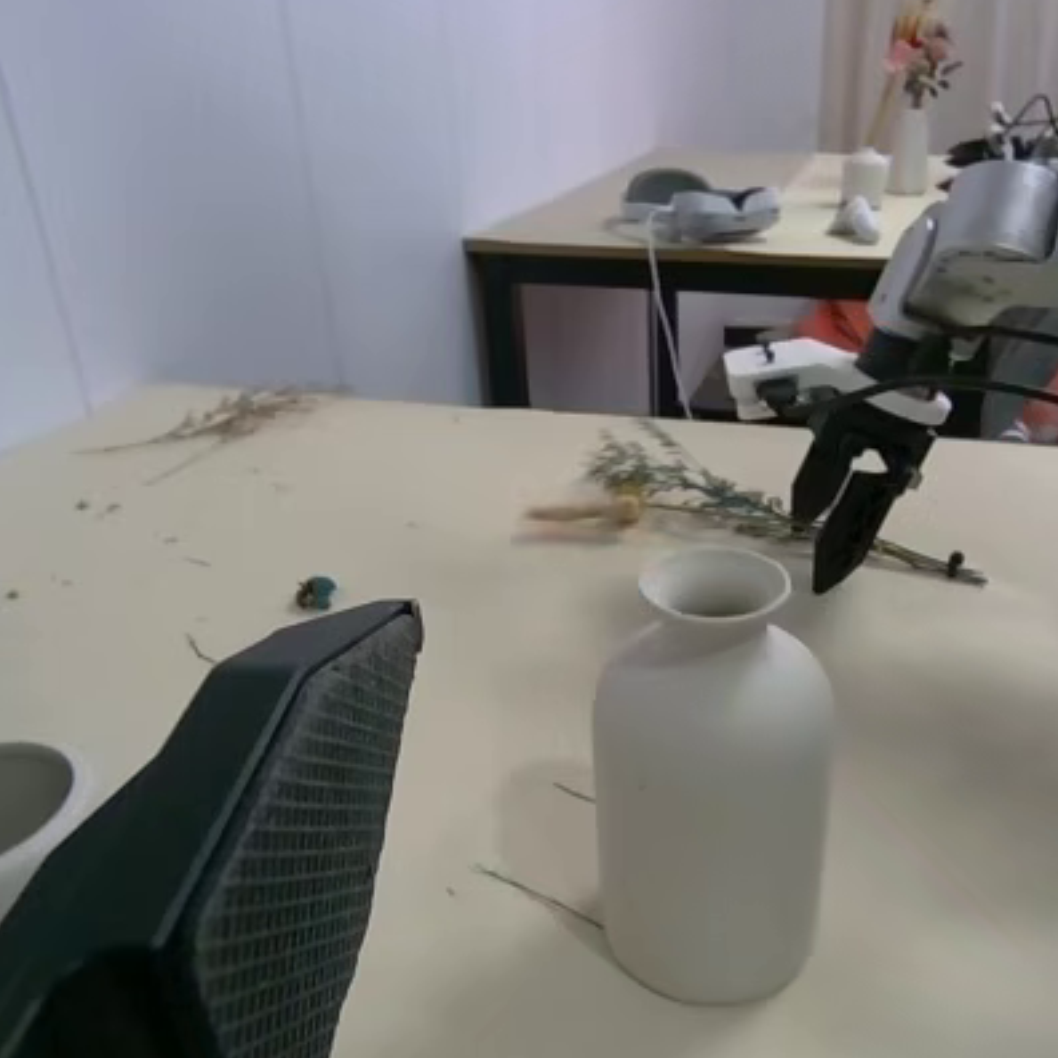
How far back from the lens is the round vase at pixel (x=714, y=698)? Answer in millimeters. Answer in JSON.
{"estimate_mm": 299}
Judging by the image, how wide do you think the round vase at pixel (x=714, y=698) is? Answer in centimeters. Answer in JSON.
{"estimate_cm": 6.7}
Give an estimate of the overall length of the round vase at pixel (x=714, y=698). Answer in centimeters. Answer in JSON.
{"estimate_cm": 13.9}
